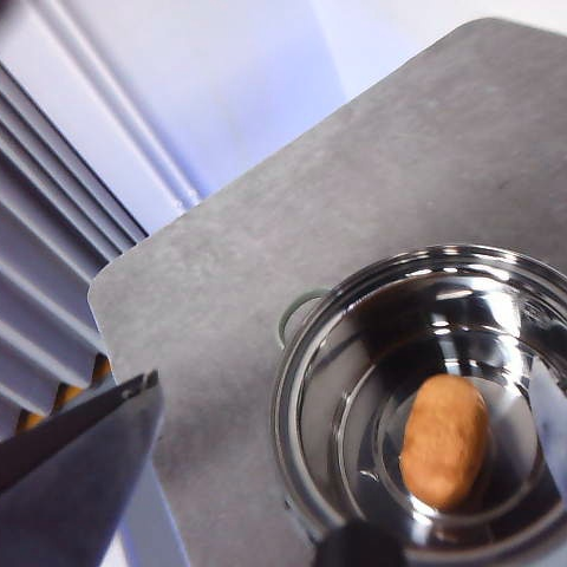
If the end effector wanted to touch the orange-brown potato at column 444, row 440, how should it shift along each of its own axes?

6.4 centimeters to the right / 15.7 centimeters down / 18.1 centimeters forward

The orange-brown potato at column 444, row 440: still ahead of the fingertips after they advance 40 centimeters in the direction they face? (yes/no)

No

